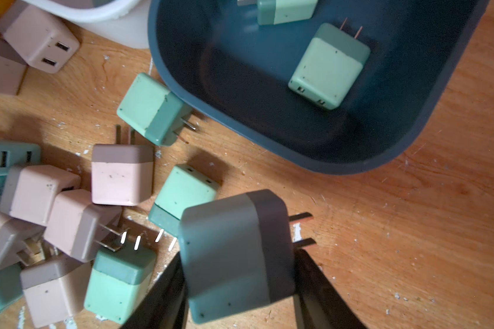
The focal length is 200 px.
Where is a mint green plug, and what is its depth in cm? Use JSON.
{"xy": [335, 58], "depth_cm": 14.1}
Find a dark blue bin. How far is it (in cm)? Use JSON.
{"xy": [225, 61], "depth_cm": 17.6}
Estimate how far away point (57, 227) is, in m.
0.16
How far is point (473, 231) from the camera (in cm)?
15.8
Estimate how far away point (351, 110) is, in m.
0.17
